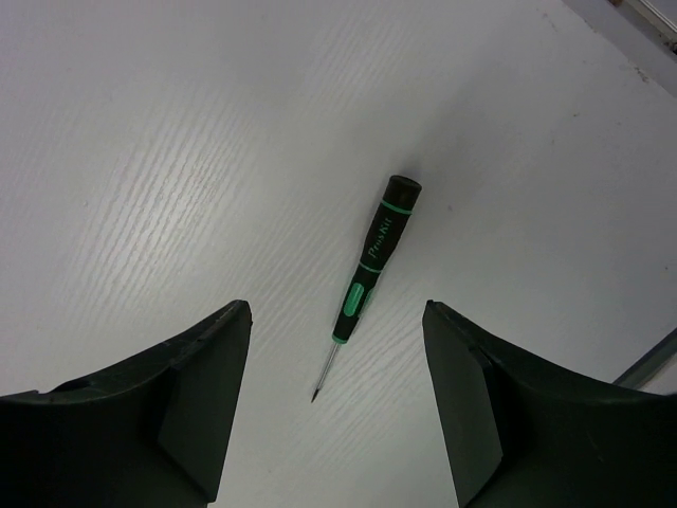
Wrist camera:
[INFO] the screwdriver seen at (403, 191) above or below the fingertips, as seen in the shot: above
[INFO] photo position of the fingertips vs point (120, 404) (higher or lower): higher
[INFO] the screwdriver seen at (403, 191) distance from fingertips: 8 centimeters
